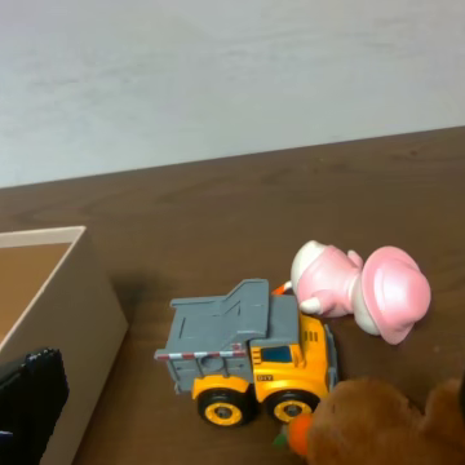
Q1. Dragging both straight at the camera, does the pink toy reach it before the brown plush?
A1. No

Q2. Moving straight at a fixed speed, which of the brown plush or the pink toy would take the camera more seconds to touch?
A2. The pink toy

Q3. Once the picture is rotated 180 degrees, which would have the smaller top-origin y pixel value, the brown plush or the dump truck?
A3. The brown plush

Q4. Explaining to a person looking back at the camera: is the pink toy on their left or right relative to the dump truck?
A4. Left

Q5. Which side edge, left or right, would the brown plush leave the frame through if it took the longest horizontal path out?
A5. Left

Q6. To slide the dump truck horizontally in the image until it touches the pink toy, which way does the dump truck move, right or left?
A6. Right

